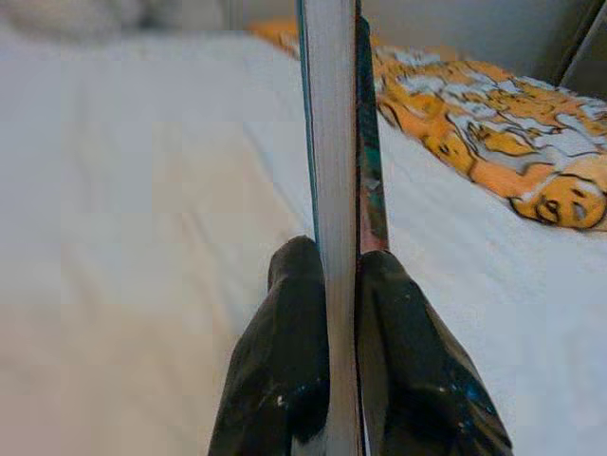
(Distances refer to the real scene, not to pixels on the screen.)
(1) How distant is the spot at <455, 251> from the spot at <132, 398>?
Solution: 0.29 m
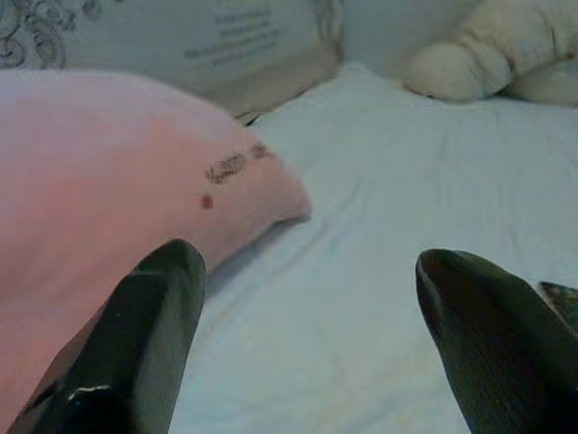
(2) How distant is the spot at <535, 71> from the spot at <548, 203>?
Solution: 0.60 m
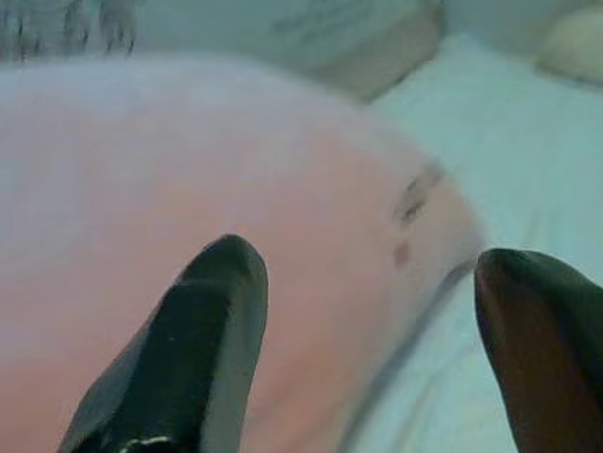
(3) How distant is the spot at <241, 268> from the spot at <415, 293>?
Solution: 0.20 m
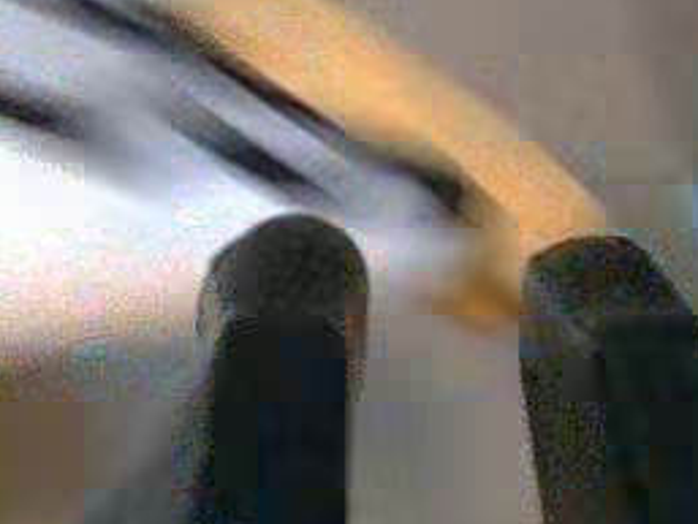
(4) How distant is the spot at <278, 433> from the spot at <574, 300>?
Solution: 0.03 m
